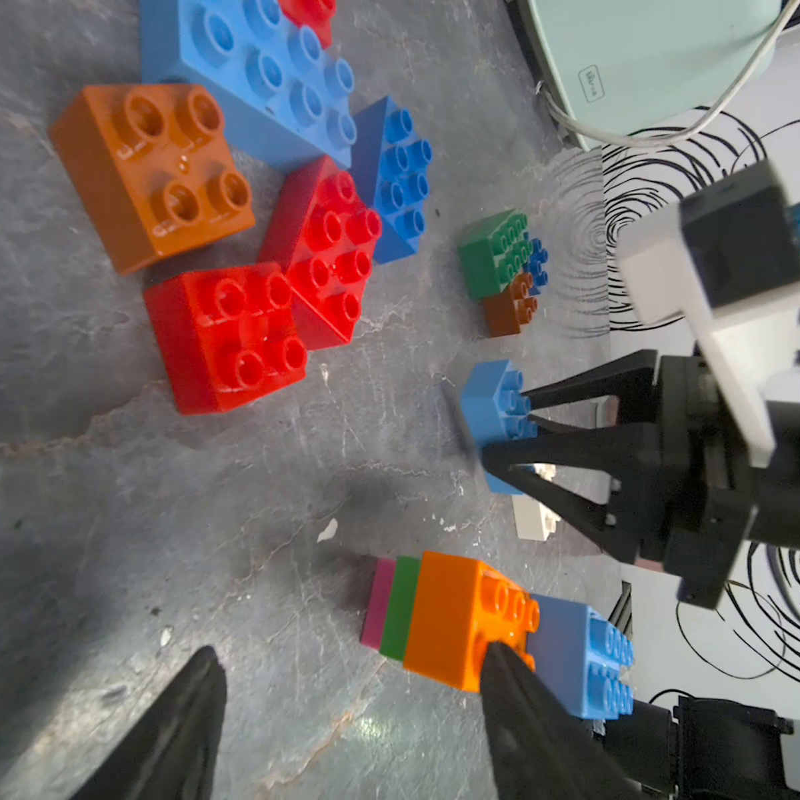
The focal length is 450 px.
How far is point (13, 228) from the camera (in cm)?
9.2
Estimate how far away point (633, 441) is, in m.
0.183
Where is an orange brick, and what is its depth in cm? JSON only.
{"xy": [139, 143], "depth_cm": 9.1}
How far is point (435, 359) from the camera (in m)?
0.233
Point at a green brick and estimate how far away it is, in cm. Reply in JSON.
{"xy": [495, 248], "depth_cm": 25.3}
